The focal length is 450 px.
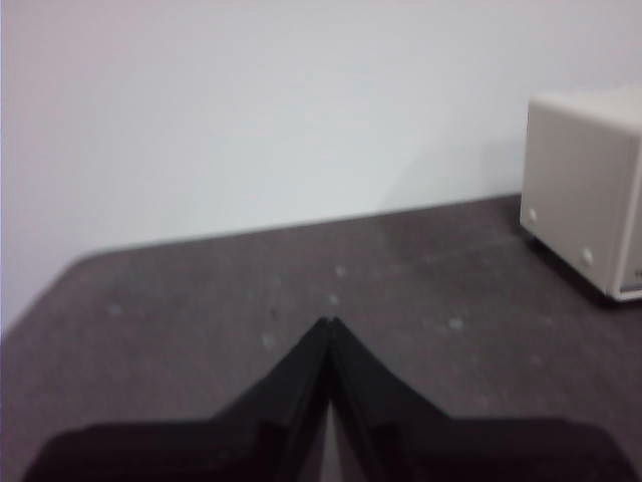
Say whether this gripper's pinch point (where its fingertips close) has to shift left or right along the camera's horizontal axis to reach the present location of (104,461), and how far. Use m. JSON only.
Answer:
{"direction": "left", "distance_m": 0.027}

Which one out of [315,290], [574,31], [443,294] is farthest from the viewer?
[574,31]

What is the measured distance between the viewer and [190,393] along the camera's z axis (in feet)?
1.460

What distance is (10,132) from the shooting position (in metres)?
0.680

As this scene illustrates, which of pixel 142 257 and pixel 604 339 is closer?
pixel 604 339

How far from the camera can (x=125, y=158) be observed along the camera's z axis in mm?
719

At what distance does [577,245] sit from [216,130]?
1.738ft

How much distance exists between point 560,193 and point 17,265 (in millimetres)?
835

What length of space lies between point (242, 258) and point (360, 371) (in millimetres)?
619

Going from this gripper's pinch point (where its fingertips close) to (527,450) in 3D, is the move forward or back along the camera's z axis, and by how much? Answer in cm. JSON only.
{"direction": "back", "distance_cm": 7.1}

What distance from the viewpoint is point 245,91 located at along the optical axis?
69.8 cm

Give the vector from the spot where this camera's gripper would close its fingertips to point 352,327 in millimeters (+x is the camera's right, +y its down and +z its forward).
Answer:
(26, 67, 388)

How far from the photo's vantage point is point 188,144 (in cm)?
72.2

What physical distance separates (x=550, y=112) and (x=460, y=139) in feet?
0.825

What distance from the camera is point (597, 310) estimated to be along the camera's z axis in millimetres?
491

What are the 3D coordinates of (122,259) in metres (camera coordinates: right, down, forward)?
(-0.334, 0.029, 0.743)

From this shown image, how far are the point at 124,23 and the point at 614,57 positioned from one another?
0.750 metres

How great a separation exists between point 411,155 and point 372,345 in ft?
1.317

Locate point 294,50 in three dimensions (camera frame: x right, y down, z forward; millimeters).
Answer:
(-51, -284, 681)

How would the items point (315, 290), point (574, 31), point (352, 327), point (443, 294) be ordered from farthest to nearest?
point (574, 31), point (315, 290), point (443, 294), point (352, 327)

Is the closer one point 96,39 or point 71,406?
point 71,406

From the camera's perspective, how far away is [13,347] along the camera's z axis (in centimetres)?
54.9

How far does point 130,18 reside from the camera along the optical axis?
638 millimetres

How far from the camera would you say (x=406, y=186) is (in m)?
0.798

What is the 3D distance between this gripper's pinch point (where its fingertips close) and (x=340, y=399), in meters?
0.022

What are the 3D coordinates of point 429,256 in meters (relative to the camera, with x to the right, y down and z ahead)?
(0.143, 0.021, 0.642)

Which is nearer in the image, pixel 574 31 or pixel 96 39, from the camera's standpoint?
pixel 96 39
